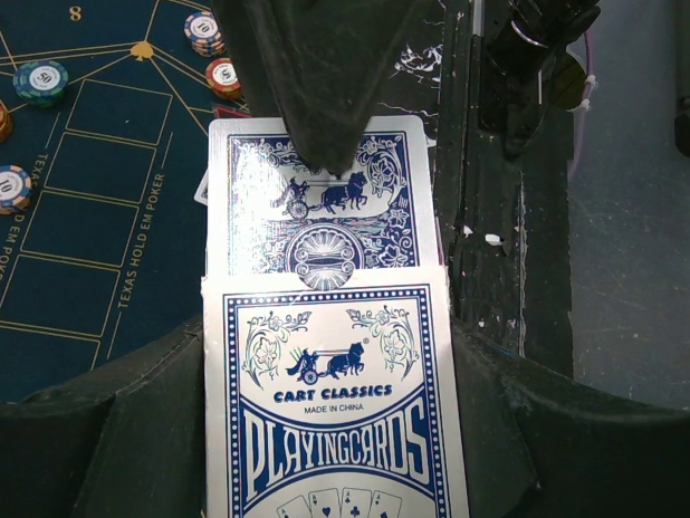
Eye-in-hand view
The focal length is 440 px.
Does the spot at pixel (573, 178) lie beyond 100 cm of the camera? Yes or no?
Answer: No
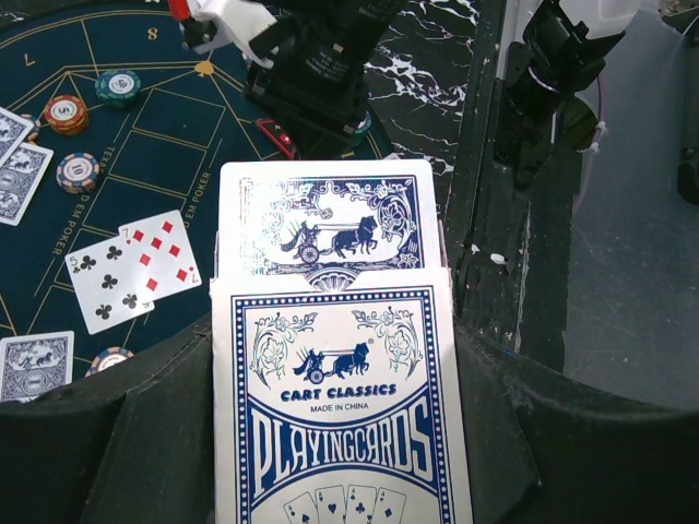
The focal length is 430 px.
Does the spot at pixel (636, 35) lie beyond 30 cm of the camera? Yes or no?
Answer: Yes
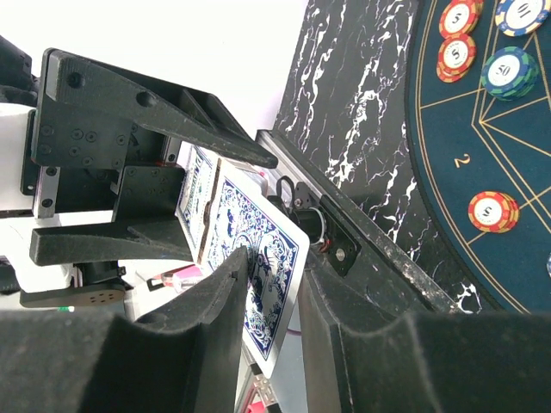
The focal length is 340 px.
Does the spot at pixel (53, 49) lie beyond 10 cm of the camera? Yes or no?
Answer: Yes
